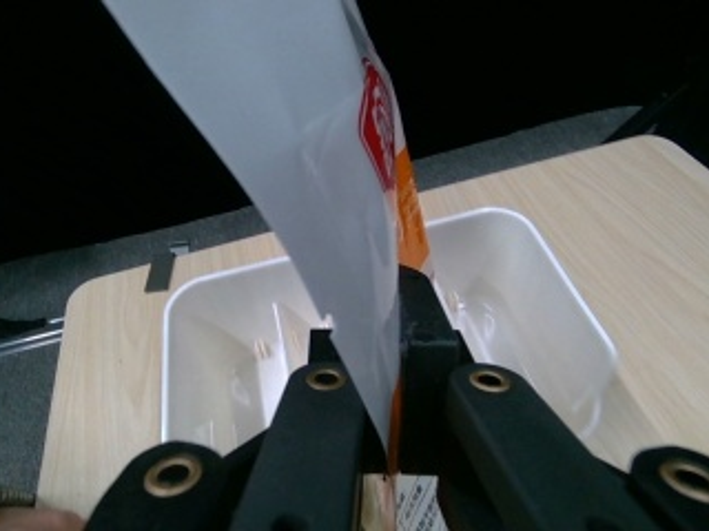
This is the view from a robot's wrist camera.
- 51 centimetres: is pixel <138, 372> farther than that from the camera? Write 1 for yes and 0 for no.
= 0
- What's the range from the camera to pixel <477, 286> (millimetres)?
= 368
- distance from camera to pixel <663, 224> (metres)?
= 0.420
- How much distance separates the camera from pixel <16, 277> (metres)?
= 1.334
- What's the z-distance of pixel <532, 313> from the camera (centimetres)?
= 32.2
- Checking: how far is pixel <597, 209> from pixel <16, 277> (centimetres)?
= 149.2
